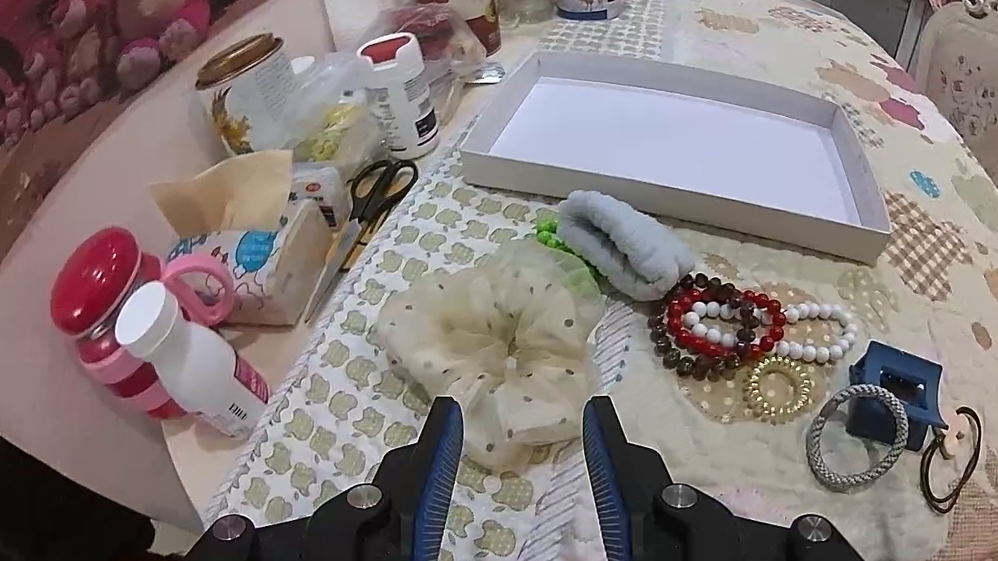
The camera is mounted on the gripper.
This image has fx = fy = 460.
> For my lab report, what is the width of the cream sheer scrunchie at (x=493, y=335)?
Approximately 10.2 centimetres.
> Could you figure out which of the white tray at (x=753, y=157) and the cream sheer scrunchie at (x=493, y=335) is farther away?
The white tray.
